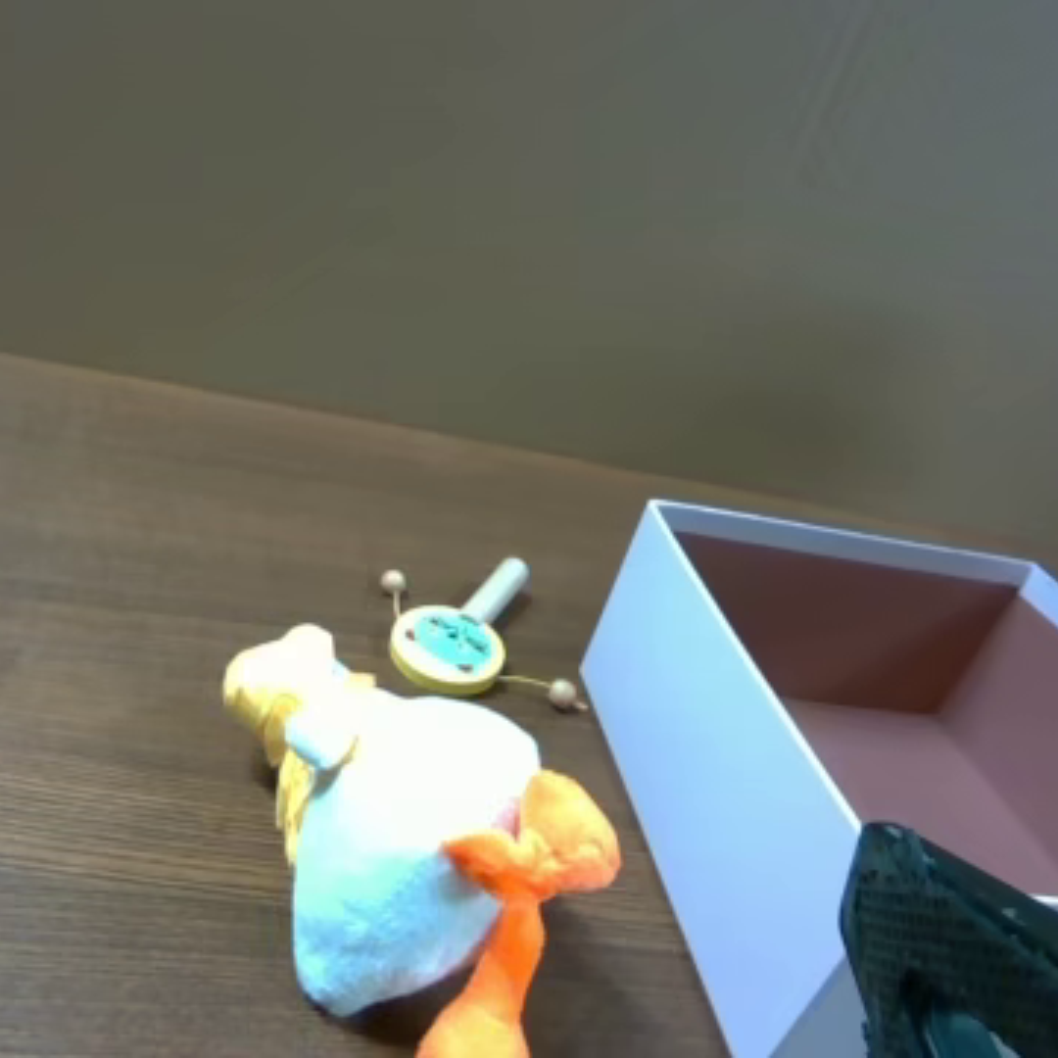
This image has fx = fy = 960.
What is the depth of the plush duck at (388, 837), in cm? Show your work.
Real size ≈ 8.9 cm
Edge pixels: (310, 994), (457, 699)
Apparent size = √((457 − 310)² + (994 − 699)²) = 330 px
Depth = focal length × real size ÷ apparent size = 960 × 8.9 ÷ 330 = 25.9 cm
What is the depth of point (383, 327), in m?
0.59
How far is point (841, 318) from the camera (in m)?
0.60
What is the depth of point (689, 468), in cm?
65.3
